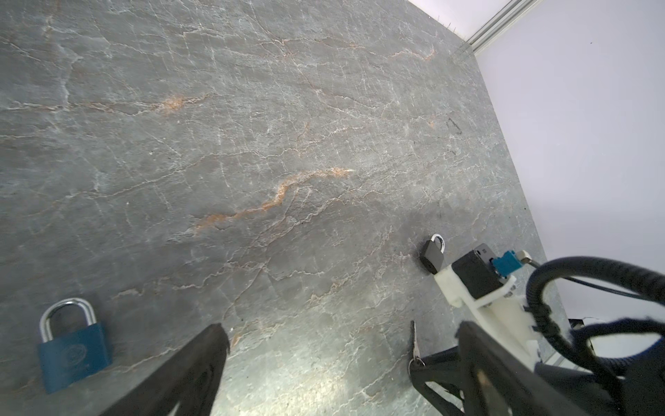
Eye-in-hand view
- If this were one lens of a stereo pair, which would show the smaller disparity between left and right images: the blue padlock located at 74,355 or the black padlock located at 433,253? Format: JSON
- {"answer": "the black padlock"}
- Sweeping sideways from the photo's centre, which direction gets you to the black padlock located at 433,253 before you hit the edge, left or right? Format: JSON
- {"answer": "right"}
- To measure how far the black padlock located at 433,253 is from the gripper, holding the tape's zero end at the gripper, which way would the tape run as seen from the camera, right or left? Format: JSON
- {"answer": "right"}
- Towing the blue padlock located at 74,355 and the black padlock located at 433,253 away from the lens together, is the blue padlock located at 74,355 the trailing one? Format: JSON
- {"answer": "yes"}
